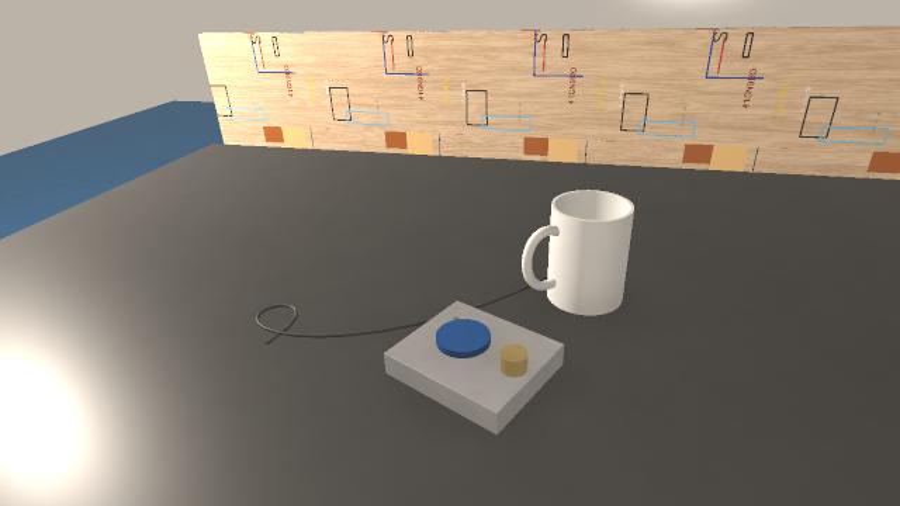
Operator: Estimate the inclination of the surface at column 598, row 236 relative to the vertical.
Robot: 0 deg
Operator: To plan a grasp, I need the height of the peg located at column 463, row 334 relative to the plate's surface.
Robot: 0.7 cm
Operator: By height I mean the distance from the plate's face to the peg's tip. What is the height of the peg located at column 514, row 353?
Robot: 1.6 cm
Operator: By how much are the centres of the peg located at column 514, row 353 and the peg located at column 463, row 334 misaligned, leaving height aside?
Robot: 5.6 cm
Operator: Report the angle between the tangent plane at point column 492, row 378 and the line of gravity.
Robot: 90 deg
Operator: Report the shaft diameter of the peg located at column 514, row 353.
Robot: 2.3 cm
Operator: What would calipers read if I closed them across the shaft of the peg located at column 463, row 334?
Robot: 4.9 cm
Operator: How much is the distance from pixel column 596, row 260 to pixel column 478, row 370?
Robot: 16.3 cm
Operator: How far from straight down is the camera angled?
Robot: 62 deg
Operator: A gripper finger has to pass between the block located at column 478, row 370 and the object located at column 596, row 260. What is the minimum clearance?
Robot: 5.4 cm
